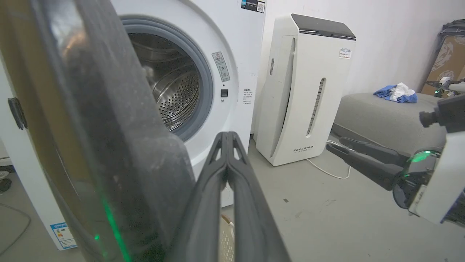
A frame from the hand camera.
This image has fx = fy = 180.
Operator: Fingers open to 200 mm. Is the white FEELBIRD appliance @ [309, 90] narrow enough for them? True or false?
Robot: False.
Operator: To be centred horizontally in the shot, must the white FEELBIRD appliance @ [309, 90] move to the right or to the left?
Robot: Left.
